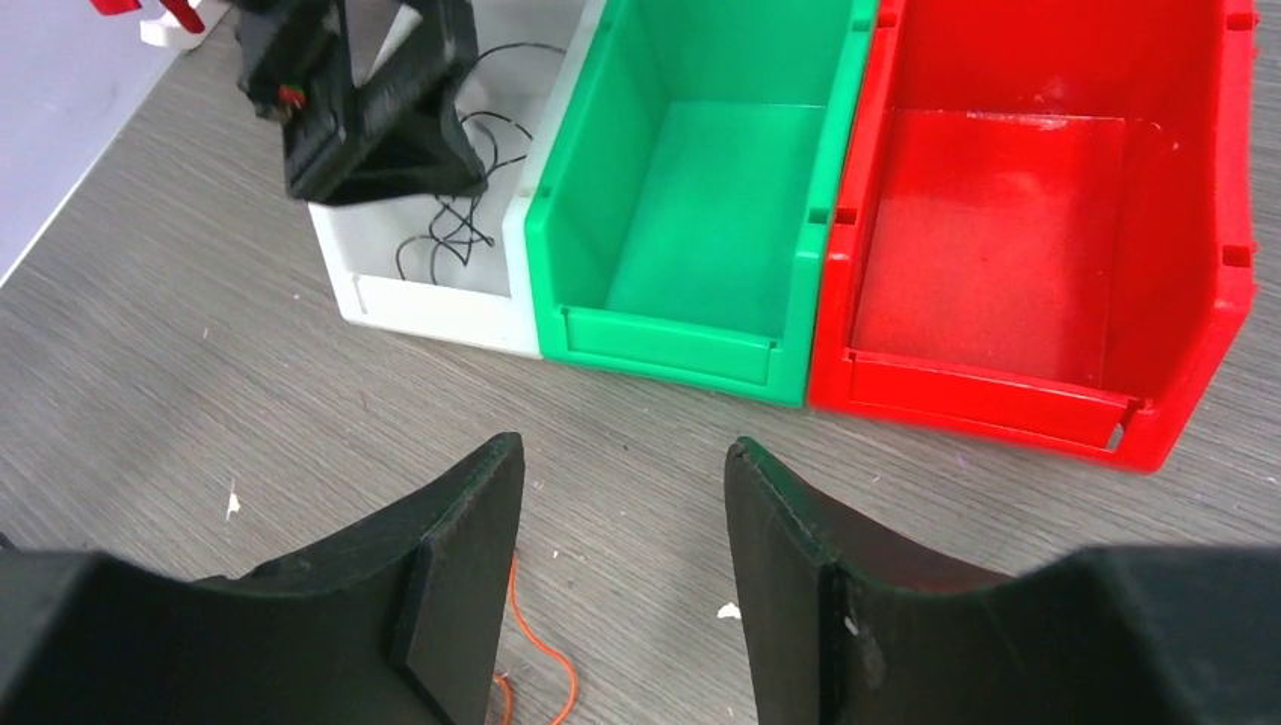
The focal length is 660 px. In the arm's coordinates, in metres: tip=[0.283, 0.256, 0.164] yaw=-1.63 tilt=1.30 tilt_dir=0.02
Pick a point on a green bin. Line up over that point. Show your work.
Green bin: pixel (679, 219)
Where the gripper would land: (722, 546)
Offset right in the picture ≈ -0.012 m
Offset up in the picture ≈ 0.166 m
Picture right, in the arm's axes = (cos(yaw), sin(yaw)) = (cos(-1.63), sin(-1.63)) = (-0.059, -0.998)
Picture up, in the arm's axes = (-sin(yaw), cos(yaw)) = (0.998, -0.059)
Move = offset right * picture right + offset up * picture up = -0.012 * (-0.059, -0.998) + 0.166 * (0.998, -0.059) = (0.166, 0.002) m
Target = tip + move = (0.283, 0.256) + (0.166, 0.002) = (0.449, 0.258) m
Length of the move = sqrt(0.166^2 + 0.002^2) = 0.166 m
Lined up before moving (within 0.02 m)? 0.166 >= 0.02, so no
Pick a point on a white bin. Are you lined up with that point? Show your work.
White bin: pixel (473, 310)
Where the gripper would land: (722, 546)
Offset right in the picture ≈ -0.105 m
Offset up in the picture ≈ 0.107 m
Picture right, in the arm's axes = (cos(yaw), sin(yaw)) = (cos(-1.63), sin(-1.63)) = (-0.059, -0.998)
Picture up, in the arm's axes = (-sin(yaw), cos(yaw)) = (0.998, -0.059)
Move = offset right * picture right + offset up * picture up = -0.105 * (-0.059, -0.998) + 0.107 * (0.998, -0.059) = (0.113, 0.098) m
Target = tip + move = (0.283, 0.256) + (0.113, 0.098) = (0.396, 0.354) m
Length of the move = sqrt(0.113^2 + 0.098^2) = 0.150 m
Lined up (within 0.02 m)? 0.150 >= 0.02, so no
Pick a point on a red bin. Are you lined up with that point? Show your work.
Red bin: pixel (1038, 293)
Where the gripper would land: (722, 546)
Offset right in the picture ≈ 0.142 m
Offset up in the picture ≈ 0.098 m
Picture right, in the arm's axes = (cos(yaw), sin(yaw)) = (cos(-1.63), sin(-1.63)) = (-0.059, -0.998)
Picture up, in the arm's axes = (-sin(yaw), cos(yaw)) = (0.998, -0.059)
Move = offset right * picture right + offset up * picture up = 0.142 * (-0.059, -0.998) + 0.098 * (0.998, -0.059) = (0.089, -0.147) m
Target = tip + move = (0.283, 0.256) + (0.089, -0.147) = (0.372, 0.109) m
Length of the move = sqrt(0.089^2 + (-0.147)^2) = 0.172 m
Lined up (within 0.02 m)? 0.172 >= 0.02, so no
